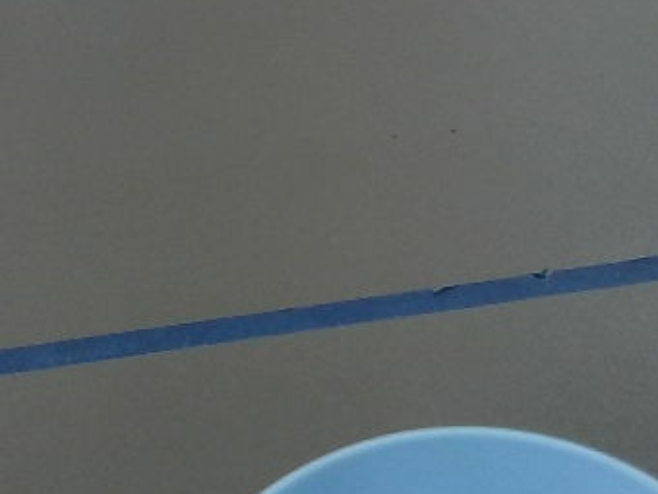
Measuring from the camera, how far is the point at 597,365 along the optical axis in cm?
24.5

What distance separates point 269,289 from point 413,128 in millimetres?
93

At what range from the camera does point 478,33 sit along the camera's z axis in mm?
377

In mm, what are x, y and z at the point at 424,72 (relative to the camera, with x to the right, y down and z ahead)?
(38, -69, 357)

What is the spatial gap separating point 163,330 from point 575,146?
0.516ft

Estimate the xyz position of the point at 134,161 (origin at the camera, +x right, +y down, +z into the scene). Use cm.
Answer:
(-7.0, -3.0, 32.5)

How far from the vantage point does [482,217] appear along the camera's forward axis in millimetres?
292

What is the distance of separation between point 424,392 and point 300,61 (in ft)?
0.58

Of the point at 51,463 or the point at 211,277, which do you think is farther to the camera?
the point at 211,277

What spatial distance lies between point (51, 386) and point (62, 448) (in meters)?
0.02

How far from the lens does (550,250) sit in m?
0.28

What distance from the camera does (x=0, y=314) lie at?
10.72 inches

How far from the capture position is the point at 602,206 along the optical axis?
0.961 feet

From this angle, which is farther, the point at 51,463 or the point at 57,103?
the point at 57,103

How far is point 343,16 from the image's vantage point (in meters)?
0.39

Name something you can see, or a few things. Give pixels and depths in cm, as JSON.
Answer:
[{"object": "brown counter", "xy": [302, 152], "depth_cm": 32.4}]

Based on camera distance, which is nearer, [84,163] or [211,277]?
[211,277]

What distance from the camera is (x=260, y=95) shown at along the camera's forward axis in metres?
0.35
